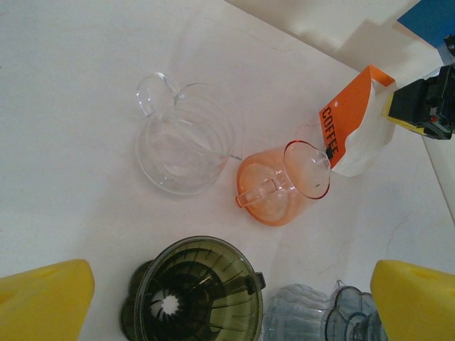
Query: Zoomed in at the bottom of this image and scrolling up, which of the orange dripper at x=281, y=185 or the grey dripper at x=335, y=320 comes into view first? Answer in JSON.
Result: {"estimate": "the grey dripper"}
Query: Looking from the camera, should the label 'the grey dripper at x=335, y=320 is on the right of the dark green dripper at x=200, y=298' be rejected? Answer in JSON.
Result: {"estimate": "no"}
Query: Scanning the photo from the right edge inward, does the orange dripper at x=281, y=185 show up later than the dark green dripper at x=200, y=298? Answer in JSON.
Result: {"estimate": "no"}
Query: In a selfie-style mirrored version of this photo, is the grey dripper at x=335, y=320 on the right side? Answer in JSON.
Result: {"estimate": "no"}
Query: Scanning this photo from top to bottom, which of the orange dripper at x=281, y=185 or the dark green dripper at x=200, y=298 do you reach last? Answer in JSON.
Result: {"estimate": "the dark green dripper"}
